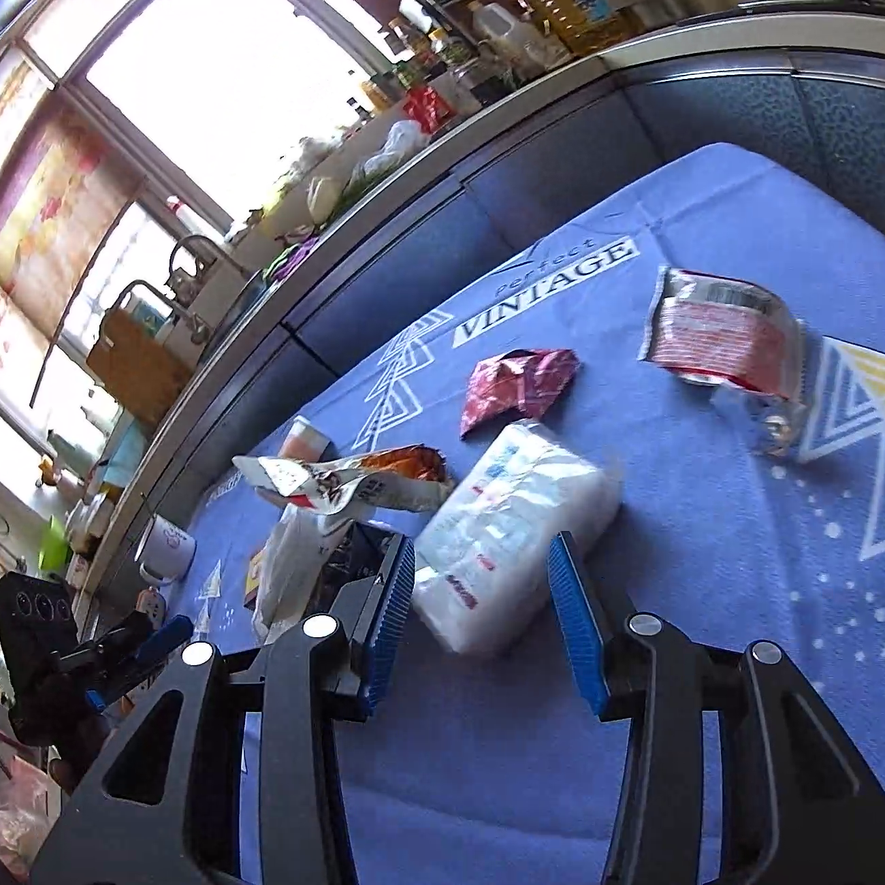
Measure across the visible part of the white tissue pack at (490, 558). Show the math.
Physical span ≈ 9.1 cm
Endpoints: (431, 633), (575, 453)
Apparent span = sqrt((575 - 431)^2 + (633 - 453)^2) = 231 px
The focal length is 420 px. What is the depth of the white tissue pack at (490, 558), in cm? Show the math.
Depth = focal length * physical span / apparent span = 420 * 9.1 / 231 = 16.5 cm
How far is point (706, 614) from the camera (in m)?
0.125
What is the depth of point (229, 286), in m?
0.992
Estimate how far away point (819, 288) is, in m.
0.150
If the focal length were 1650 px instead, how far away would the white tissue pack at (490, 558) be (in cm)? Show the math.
Depth = focal length * physical span / apparent span = 1650 * 9.1 / 231 = 65.0 cm
